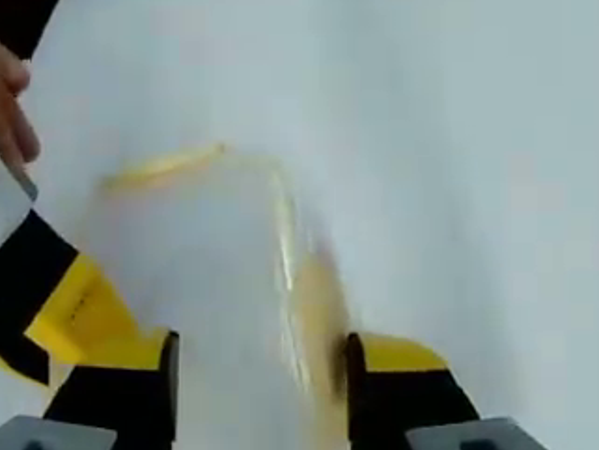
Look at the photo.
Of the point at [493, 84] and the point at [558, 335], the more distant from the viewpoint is the point at [493, 84].
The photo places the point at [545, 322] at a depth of 0.16 meters.
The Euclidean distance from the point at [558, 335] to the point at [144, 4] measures 0.45 meters.
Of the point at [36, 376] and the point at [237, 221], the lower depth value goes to the point at [36, 376].
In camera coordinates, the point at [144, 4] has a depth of 0.35 meters.
